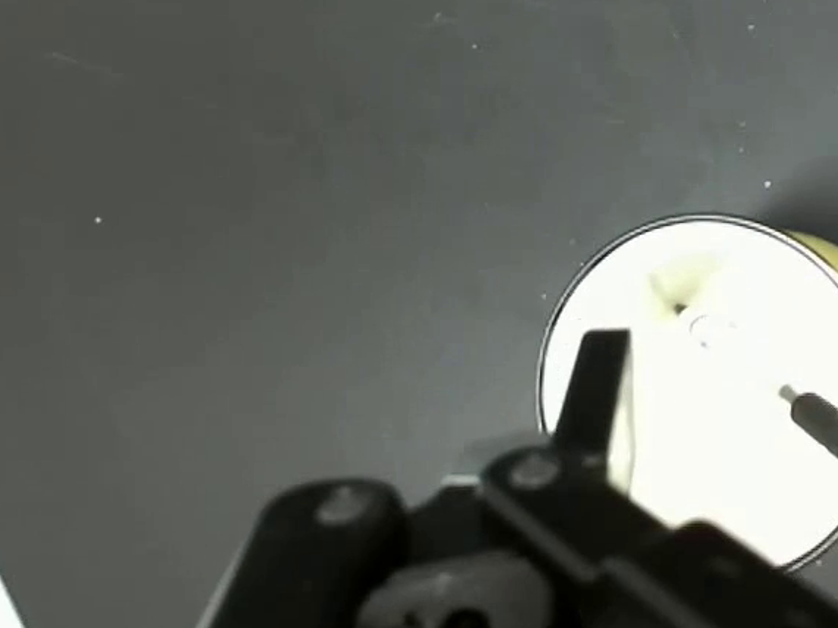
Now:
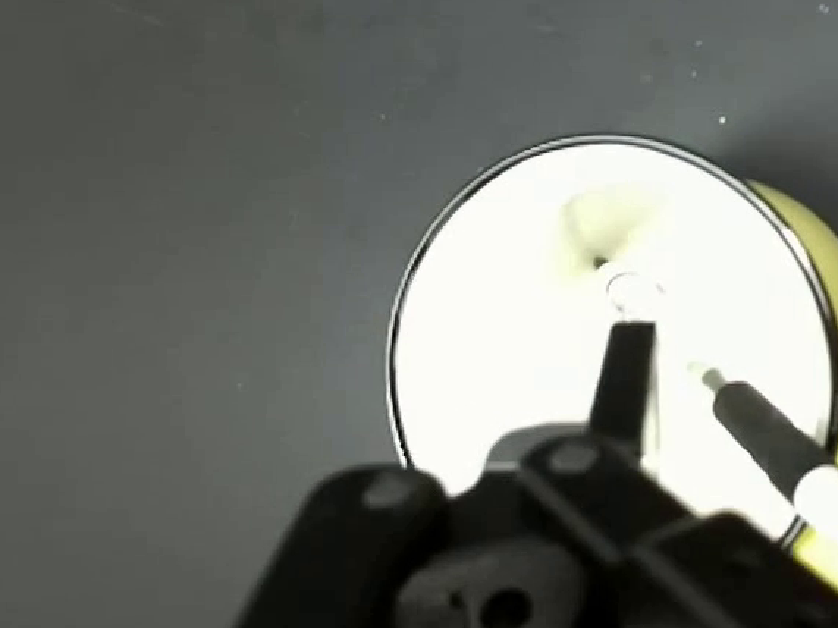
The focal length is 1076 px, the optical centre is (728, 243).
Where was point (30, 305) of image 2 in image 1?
[201, 387]
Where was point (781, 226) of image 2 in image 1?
[827, 268]
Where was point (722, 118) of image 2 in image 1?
[768, 182]
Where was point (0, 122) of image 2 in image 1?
[165, 237]
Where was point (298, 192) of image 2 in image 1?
[422, 273]
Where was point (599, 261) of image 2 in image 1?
[679, 308]
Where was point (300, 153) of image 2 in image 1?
[420, 240]
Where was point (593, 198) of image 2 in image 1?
[673, 261]
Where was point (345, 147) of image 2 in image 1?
[458, 232]
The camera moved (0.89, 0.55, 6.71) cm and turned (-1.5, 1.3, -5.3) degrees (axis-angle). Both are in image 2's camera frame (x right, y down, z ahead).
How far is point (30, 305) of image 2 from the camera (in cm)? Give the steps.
Match in image 1: (201, 387)
Lens distortion: small
Corrected for the turn = (201, 387) rotated by (1.5, -1.3, 5.3) degrees = (162, 309)
Parallax in x = 162 - 30 = 132 px
Pixels from centre = 162 - 728 = -566 px
Depth = (focal length × move right - pixels from centre × move ahead) / parallax = (1076 × 0.89 - (-566) × 6.71) / 132 = (957.64 - (-3797.86)) / 132 = 4755.5 / 132 = 36.0 cm
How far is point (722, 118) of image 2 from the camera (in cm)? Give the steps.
Match in image 1: (768, 182)
Lens distortion: small
Corrected for the turn = (768, 182) rotated by (1.5, -1.3, 5.3) degrees = (750, 157)
Parallax in y = 157 - 118 = 39 px
Pixels from centre = 157 - 243 = -86 px
Depth = (focal length × move down - pixels from centre × move ahead) / parallax = (1076 × 0.55 - (-86) × 6.71) / 39 = (591.8 - (-577.06)) / 39 = 1168.86 / 39 = 30.0 cm
